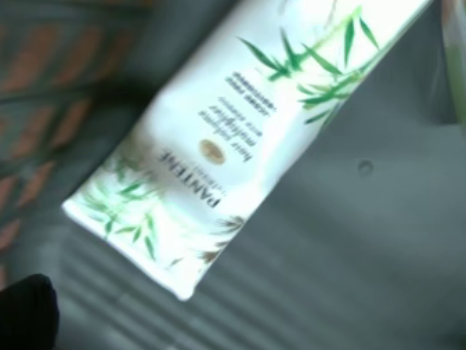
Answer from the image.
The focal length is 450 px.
Operator: gripper to the white packet: go left or go right?
A. left B. right
Robot: A
Operator: Is the gripper going to be short of the white packet even after moving 2.1 inches in the direction it points?
A. No B. Yes
Robot: B
